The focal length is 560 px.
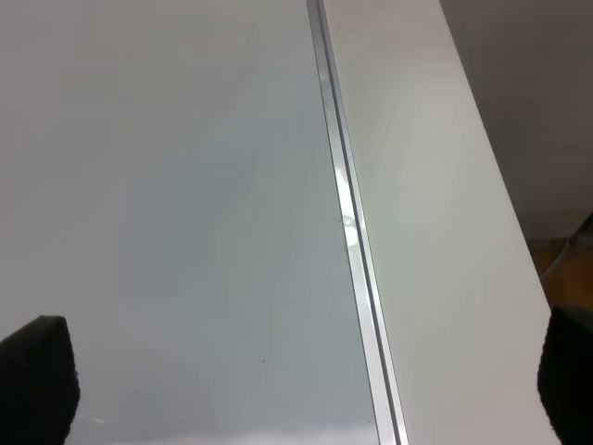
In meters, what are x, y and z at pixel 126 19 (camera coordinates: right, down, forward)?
(-0.189, -0.224, 0.627)

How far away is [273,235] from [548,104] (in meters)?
0.836

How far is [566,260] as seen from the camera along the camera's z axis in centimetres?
158.5

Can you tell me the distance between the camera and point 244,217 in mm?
475

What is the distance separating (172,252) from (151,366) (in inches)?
3.74

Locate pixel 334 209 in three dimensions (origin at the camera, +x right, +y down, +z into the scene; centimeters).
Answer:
(3.2, -1.2, 49.1)

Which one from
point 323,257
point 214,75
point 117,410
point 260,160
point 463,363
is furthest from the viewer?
point 214,75

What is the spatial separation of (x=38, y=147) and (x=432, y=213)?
349 mm

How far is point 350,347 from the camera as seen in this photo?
16.23 inches

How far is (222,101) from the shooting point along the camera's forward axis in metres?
0.561

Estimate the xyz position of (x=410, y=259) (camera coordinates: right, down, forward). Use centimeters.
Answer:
(9.2, 2.9, 46.5)

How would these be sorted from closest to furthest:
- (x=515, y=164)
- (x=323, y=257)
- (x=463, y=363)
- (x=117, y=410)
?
(x=117, y=410), (x=463, y=363), (x=323, y=257), (x=515, y=164)

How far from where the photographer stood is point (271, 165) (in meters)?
0.515

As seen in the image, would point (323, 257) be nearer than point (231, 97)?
Yes

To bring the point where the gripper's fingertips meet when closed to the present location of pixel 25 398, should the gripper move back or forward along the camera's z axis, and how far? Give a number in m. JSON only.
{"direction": "back", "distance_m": 0.021}

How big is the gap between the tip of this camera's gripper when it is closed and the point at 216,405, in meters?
0.278

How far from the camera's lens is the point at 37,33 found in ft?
1.953

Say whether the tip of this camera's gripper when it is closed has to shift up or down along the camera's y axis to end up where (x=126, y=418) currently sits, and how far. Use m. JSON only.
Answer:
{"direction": "down", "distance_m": 0.095}

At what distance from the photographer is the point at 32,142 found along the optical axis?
50.2 cm

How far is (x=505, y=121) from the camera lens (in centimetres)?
114.1

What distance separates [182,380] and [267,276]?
4.02 inches

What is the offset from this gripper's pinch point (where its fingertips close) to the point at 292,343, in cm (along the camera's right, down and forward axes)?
(-0.7, 5.7, 28.9)

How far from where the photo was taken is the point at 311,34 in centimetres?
64.7

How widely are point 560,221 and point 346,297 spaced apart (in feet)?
3.823

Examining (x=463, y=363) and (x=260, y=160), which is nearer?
(x=463, y=363)

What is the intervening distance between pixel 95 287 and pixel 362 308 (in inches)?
7.89
